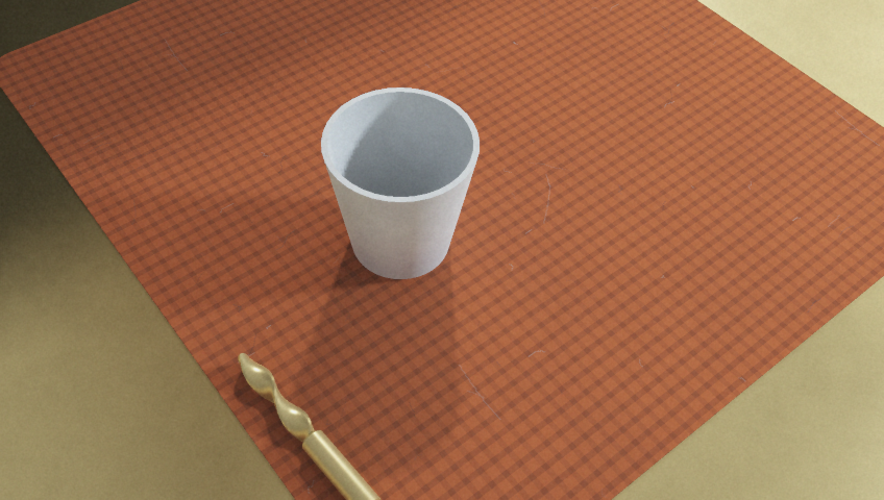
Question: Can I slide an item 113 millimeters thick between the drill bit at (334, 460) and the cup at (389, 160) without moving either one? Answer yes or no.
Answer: no

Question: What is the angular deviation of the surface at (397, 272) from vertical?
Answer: 9 degrees

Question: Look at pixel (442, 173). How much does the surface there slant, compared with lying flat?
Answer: 81 degrees

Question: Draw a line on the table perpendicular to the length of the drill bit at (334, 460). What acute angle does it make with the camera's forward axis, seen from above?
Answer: 49 degrees

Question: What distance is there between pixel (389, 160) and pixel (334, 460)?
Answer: 163 millimeters

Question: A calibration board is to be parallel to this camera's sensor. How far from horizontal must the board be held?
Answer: 37 degrees

